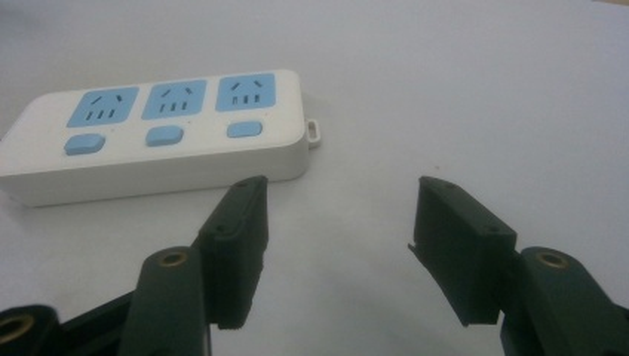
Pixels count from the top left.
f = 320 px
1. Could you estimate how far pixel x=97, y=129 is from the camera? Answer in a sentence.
The depth of pixel x=97, y=129 is 17.7 centimetres.
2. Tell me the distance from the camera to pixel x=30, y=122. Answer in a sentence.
The distance between the camera and pixel x=30, y=122 comes out to 18.5 centimetres.
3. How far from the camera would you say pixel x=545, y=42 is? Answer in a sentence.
The camera sees pixel x=545, y=42 at a depth of 27.2 centimetres.
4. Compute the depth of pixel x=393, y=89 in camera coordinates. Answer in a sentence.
The photo places pixel x=393, y=89 at a depth of 23.7 centimetres.
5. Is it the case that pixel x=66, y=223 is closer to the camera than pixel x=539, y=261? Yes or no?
No.
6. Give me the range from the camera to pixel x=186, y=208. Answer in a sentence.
Judging by eye, pixel x=186, y=208 is 17.8 centimetres from the camera.
